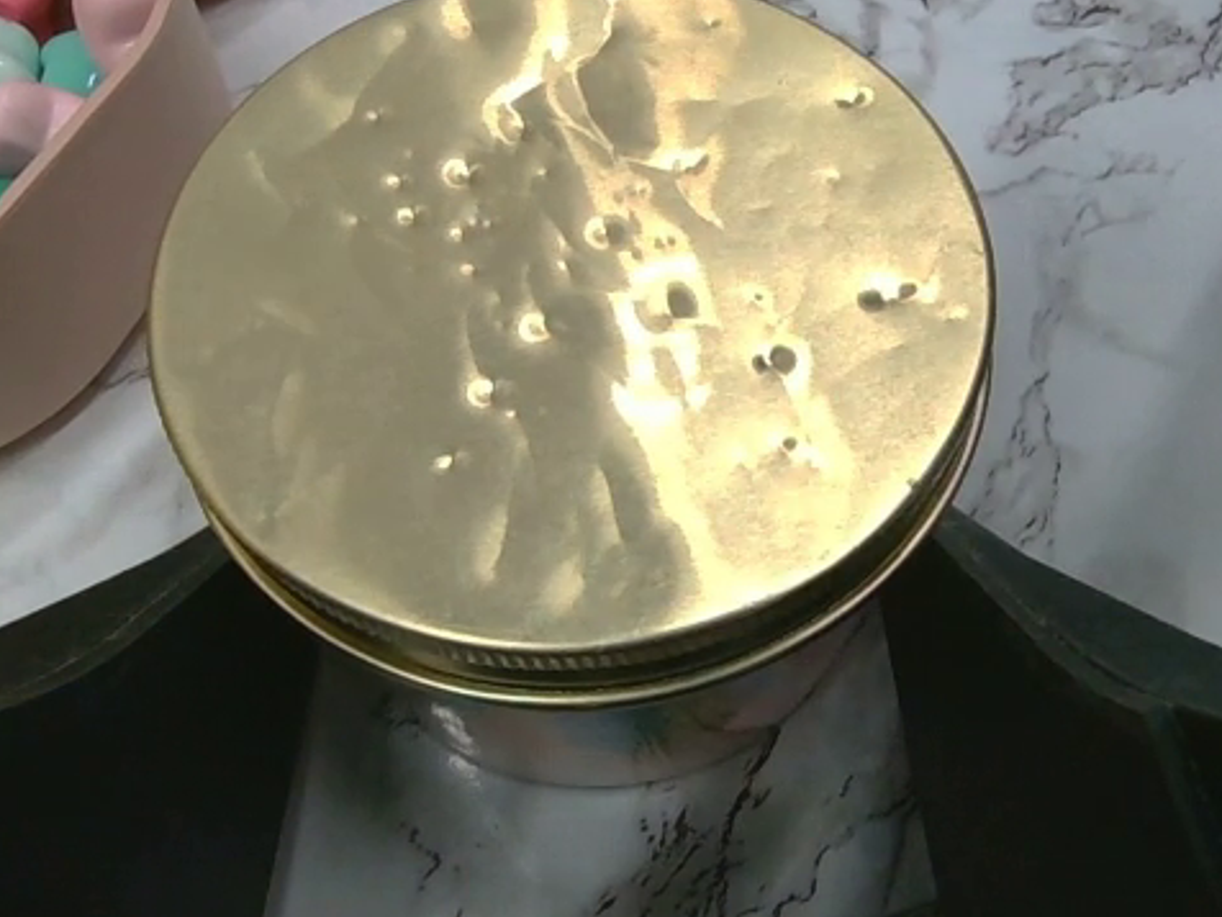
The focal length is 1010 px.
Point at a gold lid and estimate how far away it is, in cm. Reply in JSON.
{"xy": [571, 294], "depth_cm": 9.5}
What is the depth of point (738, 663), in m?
0.086
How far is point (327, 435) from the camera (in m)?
0.087
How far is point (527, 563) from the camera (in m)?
0.082
